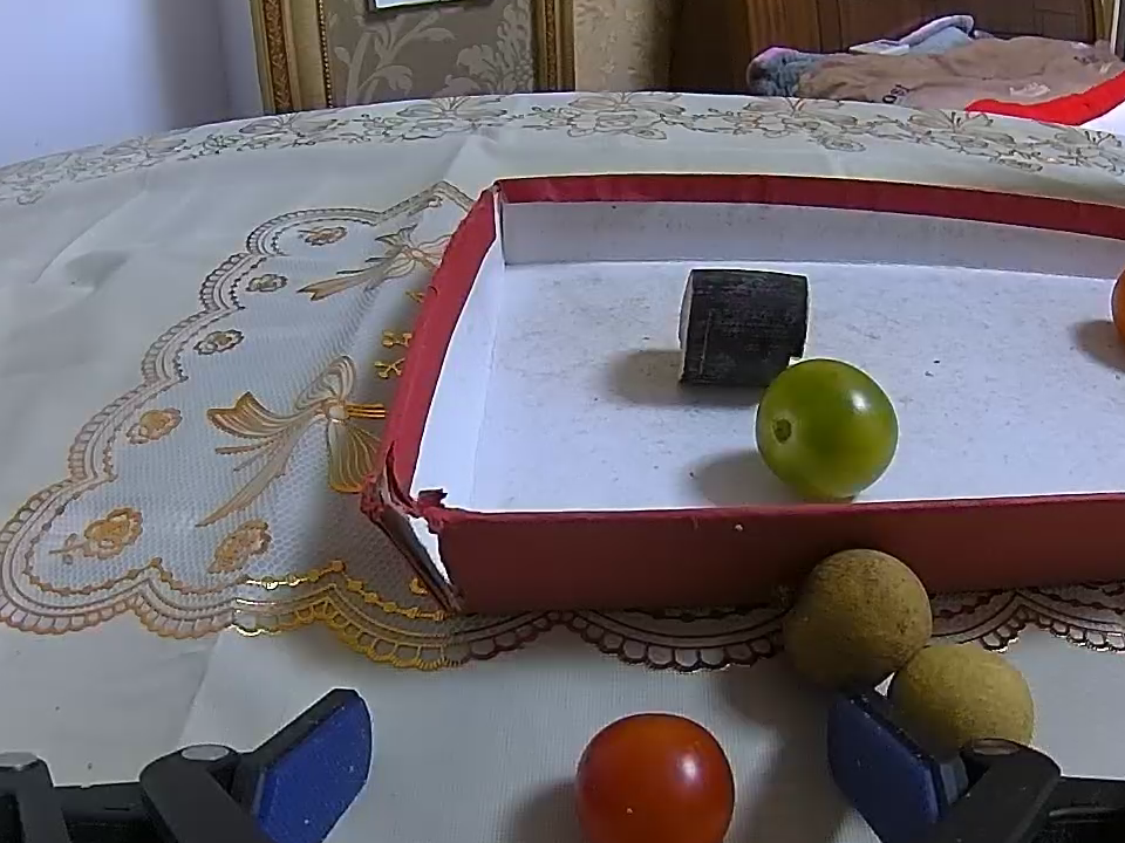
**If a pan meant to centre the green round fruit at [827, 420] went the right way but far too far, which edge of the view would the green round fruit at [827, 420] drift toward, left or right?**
left

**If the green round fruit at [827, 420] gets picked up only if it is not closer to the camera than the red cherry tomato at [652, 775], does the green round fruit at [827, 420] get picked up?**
yes

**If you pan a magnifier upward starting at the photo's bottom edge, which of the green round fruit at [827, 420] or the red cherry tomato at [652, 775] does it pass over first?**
the red cherry tomato

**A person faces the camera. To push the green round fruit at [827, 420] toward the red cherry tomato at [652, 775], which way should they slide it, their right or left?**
right

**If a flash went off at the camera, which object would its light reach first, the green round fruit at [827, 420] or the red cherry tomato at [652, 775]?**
the red cherry tomato

